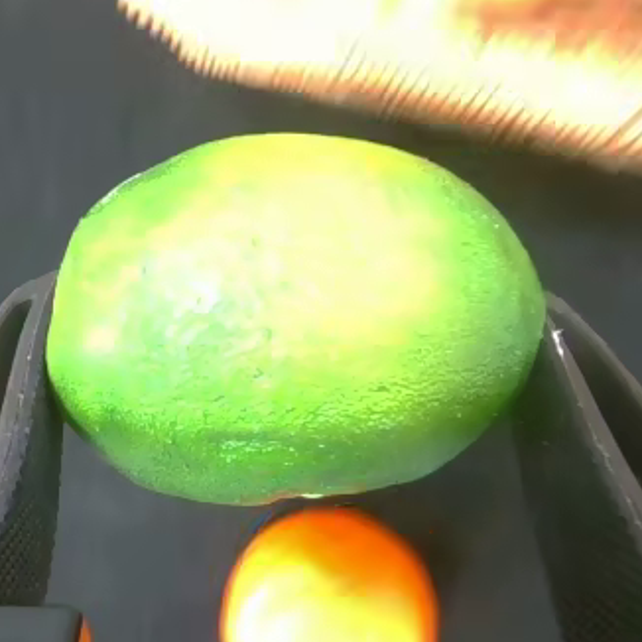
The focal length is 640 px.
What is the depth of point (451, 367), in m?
0.089
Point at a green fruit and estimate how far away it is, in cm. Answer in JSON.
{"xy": [300, 310], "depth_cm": 8.3}
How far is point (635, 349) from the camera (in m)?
0.226
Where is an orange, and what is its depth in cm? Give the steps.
Location: (329, 599)
Endpoints: (227, 587), (432, 587)
Size in pixels = 432 - 227 = 205 px
Actual size ~ 7.4 cm
Depth = focal length * actual size / size in pixels = 640 * 7.4 / 205 = 23.1 cm
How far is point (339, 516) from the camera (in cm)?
24.3
